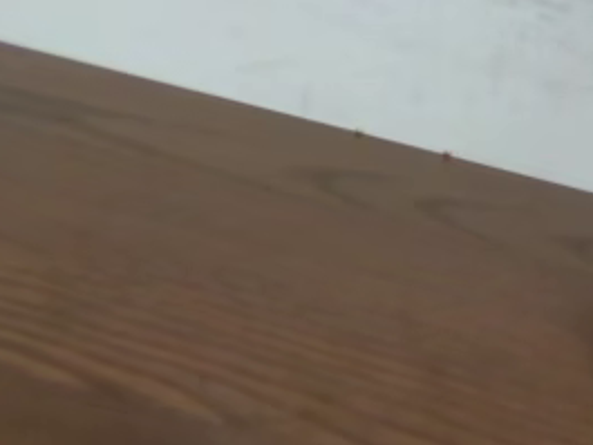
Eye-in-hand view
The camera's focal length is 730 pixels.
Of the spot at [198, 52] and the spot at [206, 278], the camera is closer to the spot at [206, 278].
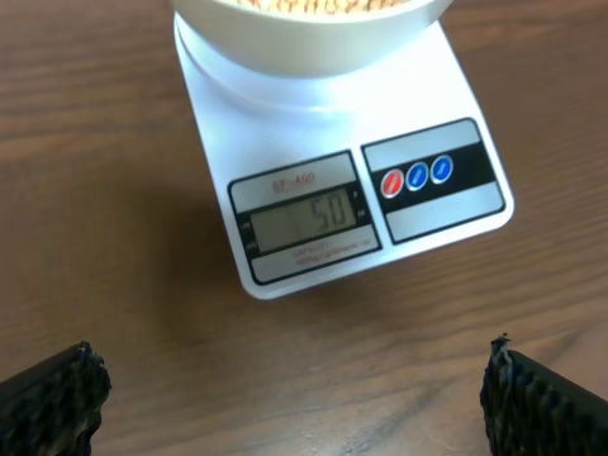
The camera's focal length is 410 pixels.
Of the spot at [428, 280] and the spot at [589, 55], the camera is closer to the spot at [428, 280].
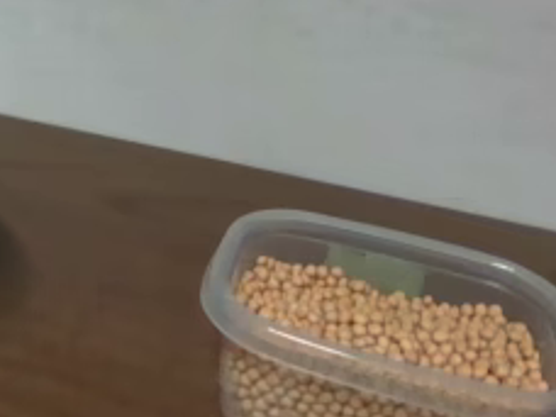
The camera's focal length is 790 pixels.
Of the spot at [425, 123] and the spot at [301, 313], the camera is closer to the spot at [301, 313].
